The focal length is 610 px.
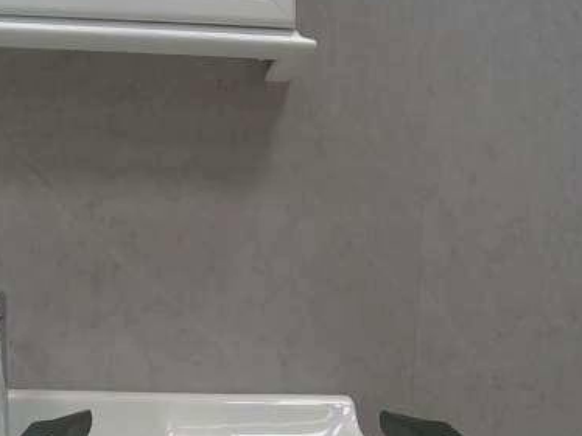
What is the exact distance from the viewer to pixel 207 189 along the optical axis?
2.301 ft

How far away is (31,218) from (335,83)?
381 millimetres

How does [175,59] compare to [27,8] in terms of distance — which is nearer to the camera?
[27,8]

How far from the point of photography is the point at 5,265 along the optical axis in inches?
25.78

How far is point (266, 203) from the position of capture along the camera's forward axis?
0.715 m

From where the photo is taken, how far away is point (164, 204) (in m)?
0.691

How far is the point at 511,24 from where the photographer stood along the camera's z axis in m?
0.775

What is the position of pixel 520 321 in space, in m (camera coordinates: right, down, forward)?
(0.277, 0.128, 0.775)

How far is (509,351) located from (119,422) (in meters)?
0.479

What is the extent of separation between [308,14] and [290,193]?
20.4cm

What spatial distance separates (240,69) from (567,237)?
443mm

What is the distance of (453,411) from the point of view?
29.84 inches

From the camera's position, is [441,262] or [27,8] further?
[441,262]

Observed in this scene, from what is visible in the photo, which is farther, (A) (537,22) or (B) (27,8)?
(A) (537,22)

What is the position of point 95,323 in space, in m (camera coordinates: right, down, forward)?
(-0.225, 0.120, 0.674)

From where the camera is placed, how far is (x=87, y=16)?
576 mm

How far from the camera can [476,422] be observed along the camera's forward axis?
2.505 ft

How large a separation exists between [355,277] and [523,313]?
0.216 metres

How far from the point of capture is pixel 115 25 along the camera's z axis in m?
0.580

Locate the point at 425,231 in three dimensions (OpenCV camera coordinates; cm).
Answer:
(15.7, 1.7, 75.2)

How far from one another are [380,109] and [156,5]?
0.946 ft
